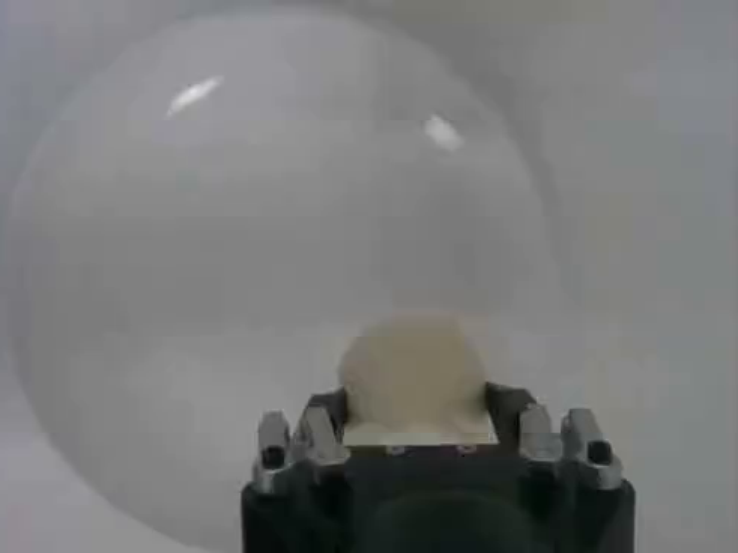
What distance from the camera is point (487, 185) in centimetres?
30.7

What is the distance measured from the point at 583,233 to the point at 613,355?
9.0cm

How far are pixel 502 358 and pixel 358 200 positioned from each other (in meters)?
0.14

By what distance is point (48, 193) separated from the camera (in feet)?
0.87

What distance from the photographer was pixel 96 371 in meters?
0.28

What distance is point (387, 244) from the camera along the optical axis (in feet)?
1.01

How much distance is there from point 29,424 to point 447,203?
270 millimetres

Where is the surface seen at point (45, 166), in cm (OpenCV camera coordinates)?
(-16.8, -5.7, 26.3)

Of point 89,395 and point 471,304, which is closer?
point 89,395

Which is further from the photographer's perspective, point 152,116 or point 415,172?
point 415,172

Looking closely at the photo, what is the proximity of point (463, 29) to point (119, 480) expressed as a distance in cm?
34.5

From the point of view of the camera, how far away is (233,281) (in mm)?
292

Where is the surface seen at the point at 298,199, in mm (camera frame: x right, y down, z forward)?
(-42, -46, 299)

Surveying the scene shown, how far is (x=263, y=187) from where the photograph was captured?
295 mm

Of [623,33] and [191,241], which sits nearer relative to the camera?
[191,241]

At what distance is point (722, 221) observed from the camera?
0.35 metres

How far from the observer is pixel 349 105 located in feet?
0.97

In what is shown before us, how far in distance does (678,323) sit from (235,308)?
1.032 ft

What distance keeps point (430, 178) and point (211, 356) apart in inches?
6.72

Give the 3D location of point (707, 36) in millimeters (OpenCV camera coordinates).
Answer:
(253, -179, 352)

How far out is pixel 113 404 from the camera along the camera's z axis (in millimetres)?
280
